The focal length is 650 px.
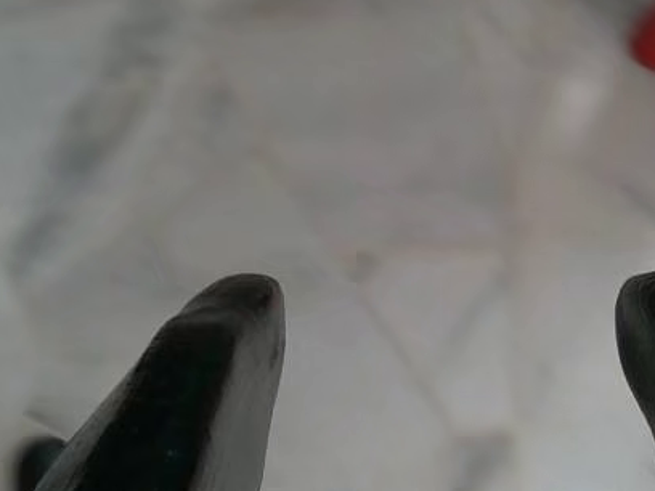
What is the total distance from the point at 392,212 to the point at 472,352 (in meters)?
0.192

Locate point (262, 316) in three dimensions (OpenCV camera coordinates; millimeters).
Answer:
(-8, 9, 84)

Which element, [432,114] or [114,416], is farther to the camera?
[432,114]

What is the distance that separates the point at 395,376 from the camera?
2.340ft

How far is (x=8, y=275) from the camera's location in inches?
31.76

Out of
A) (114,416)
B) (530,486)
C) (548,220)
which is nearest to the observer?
(114,416)

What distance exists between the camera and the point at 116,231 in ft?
2.644

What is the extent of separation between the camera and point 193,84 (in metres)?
0.832

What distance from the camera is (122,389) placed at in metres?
0.066

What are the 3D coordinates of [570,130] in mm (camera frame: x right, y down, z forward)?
(305, -145, 813)

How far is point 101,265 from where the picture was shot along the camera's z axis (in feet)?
2.620

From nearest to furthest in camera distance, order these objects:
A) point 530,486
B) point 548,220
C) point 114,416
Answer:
point 114,416 < point 530,486 < point 548,220

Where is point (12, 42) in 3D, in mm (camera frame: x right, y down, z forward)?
(-408, -262, 856)

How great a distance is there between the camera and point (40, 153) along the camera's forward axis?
82.9cm

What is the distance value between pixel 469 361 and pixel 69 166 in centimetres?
53.9

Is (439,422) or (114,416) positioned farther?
(439,422)

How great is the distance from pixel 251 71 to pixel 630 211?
1.662 ft

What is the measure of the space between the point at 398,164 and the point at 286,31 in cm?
22.7

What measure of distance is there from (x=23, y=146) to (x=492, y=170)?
0.586 m

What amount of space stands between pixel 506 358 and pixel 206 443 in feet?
2.301

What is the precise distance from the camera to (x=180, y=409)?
0.061 metres

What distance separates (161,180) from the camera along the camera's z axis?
0.814m

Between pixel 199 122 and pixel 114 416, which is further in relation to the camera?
pixel 199 122
